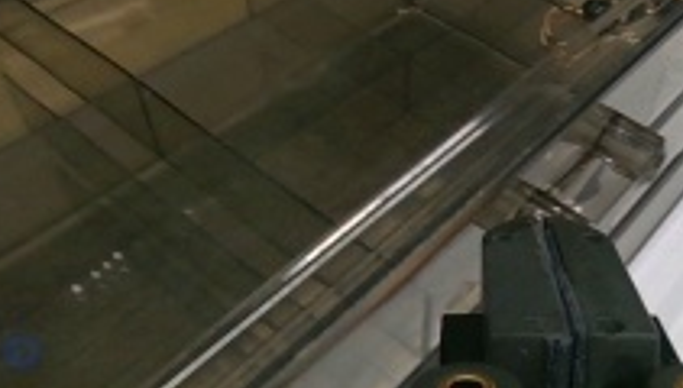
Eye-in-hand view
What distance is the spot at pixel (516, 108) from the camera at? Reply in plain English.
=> Close to 3.3in.
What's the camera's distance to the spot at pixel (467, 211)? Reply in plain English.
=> About 3.1in.
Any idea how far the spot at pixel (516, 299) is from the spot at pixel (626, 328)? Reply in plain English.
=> Around 0.6in.
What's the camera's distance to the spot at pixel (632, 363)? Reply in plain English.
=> Roughly 2.9in.
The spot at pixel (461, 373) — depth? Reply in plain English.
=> I'd estimate 2.8in.
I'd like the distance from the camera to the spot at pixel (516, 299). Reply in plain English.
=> Its depth is about 3.3in.
